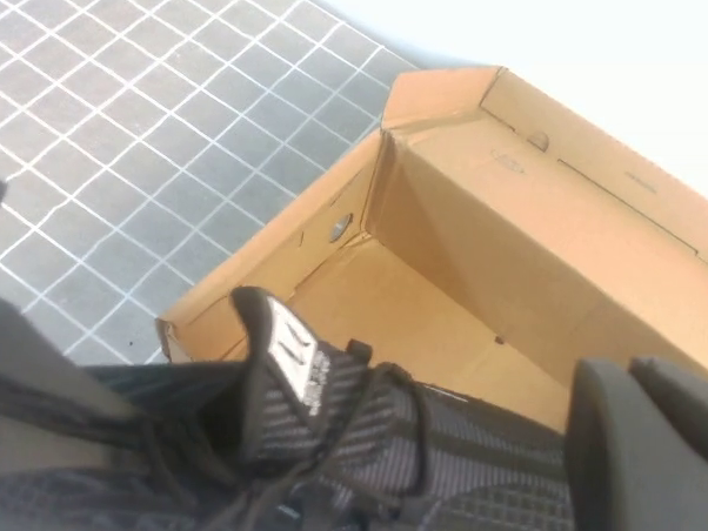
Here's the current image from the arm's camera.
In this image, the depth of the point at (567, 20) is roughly 0.57 meters.
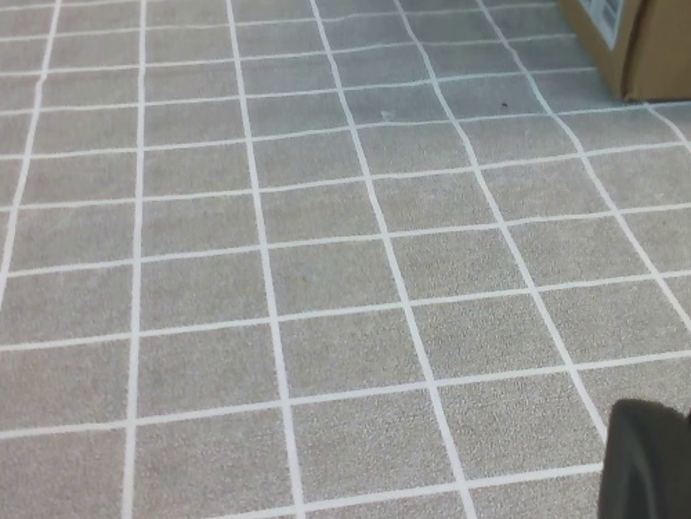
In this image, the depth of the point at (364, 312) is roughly 0.30 meters.
